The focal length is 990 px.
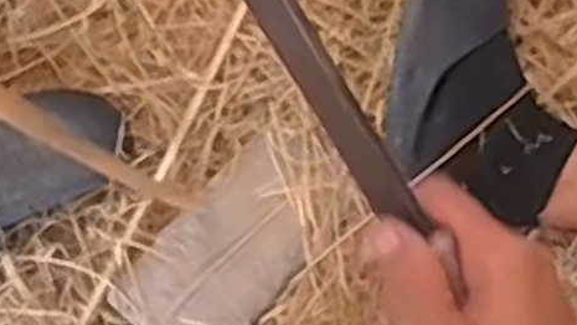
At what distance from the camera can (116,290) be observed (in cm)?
80.2

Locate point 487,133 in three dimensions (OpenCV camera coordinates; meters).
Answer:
(0.157, -0.023, 0.780)

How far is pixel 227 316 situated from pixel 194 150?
0.15 m

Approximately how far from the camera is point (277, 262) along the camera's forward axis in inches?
31.89

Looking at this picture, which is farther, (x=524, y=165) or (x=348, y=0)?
(x=348, y=0)

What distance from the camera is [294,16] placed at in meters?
0.38

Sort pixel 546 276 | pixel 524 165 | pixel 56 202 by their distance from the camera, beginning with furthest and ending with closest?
pixel 56 202 → pixel 524 165 → pixel 546 276

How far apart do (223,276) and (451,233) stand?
419 mm

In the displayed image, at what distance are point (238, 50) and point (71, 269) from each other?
231mm

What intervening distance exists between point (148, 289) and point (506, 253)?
0.44 m

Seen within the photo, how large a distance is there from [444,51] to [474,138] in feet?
0.24

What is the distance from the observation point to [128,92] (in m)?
0.88

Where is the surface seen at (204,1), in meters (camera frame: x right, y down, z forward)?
(-0.073, -0.139, 0.869)

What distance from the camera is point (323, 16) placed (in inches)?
34.14

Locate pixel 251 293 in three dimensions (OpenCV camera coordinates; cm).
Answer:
(-3.0, 10.6, 80.5)

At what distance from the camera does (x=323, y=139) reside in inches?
32.10

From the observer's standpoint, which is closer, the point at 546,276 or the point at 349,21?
the point at 546,276

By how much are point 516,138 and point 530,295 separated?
38.3 cm

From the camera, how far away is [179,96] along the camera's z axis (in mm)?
867

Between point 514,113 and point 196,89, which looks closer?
point 514,113

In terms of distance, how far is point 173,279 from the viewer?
800mm

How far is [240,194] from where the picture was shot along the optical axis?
820 mm

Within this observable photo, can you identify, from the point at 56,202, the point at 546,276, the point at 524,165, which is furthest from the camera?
the point at 56,202
